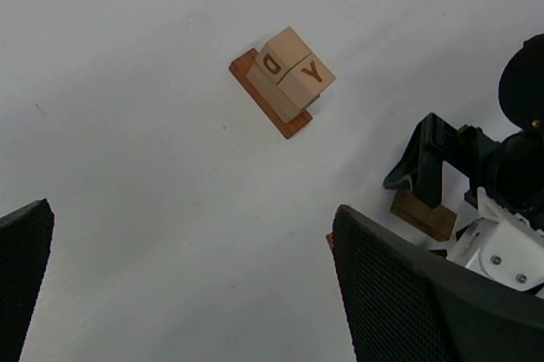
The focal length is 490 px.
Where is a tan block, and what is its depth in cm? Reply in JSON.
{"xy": [286, 49], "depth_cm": 40.3}
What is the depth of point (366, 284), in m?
0.116
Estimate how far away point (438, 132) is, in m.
0.398
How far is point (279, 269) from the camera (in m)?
0.419
